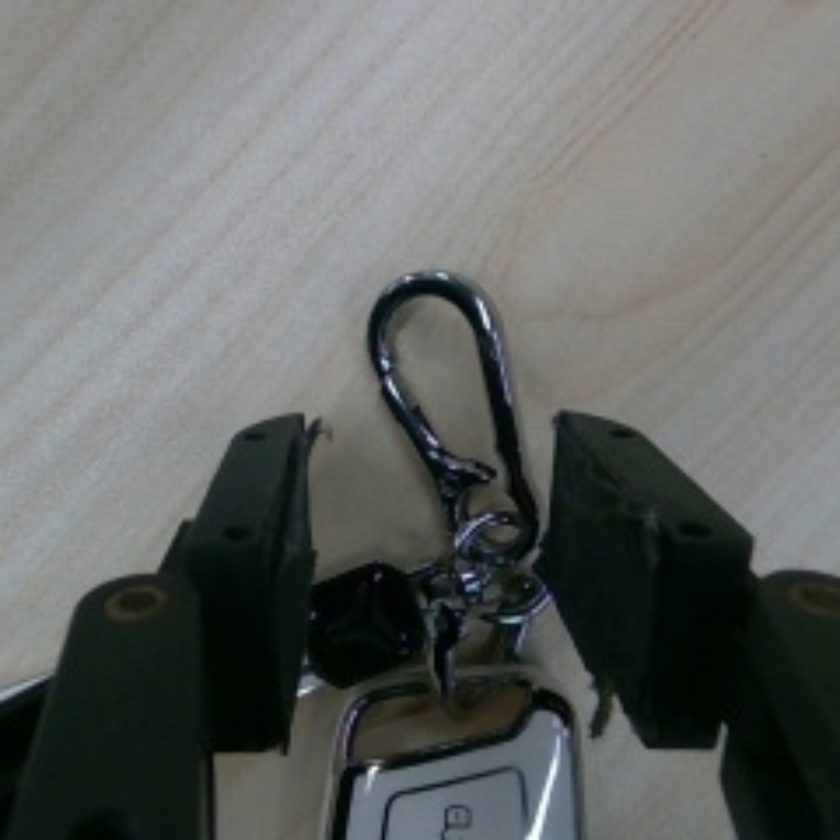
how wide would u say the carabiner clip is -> 0.7in
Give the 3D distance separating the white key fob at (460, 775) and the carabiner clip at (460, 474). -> 1.7in
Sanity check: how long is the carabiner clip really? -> 1.7in
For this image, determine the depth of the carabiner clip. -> 4.6in
